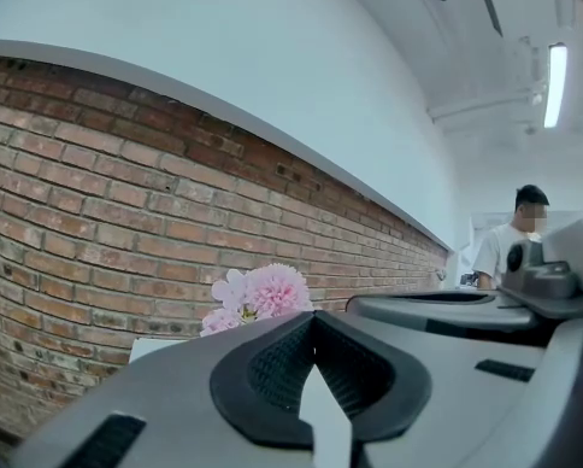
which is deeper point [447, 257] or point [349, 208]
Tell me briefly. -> Point [447, 257] lies farther out.
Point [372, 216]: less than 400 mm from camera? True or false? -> false
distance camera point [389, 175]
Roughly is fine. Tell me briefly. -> Estimated at 869 mm.
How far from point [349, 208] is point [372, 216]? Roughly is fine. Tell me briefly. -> 226 mm or so.
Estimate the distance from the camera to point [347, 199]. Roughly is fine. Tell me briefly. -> Estimated at 878 mm.
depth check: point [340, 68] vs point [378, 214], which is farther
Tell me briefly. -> point [378, 214]
